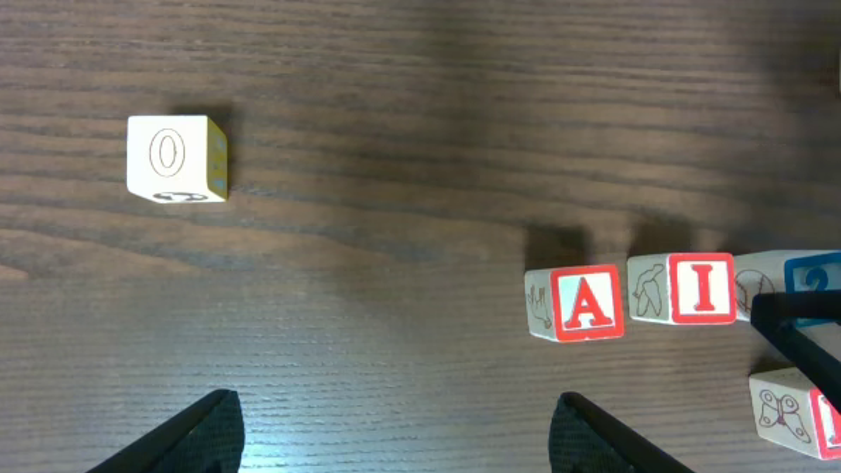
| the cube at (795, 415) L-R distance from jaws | Right: 17.6 cm. |
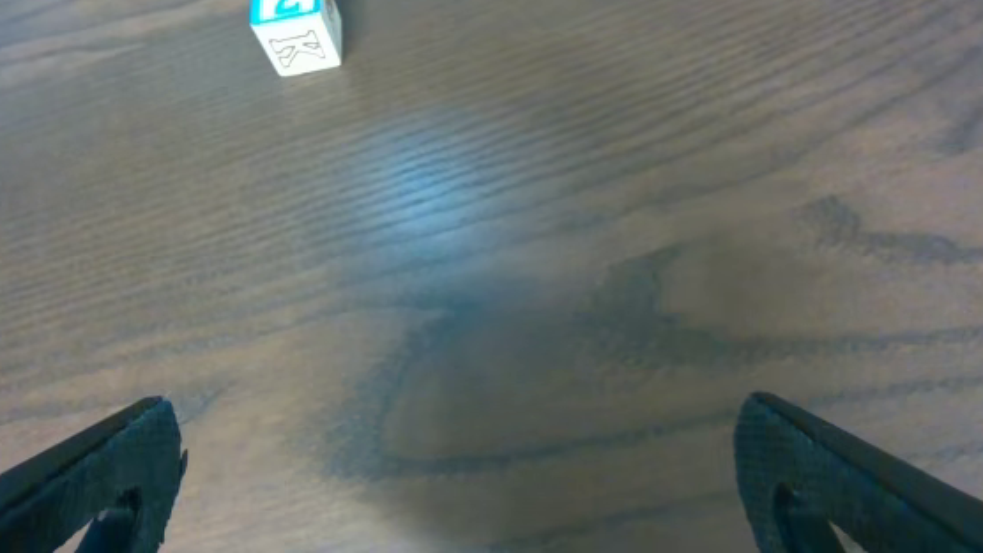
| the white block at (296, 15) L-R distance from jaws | Left: 6.1 cm. |
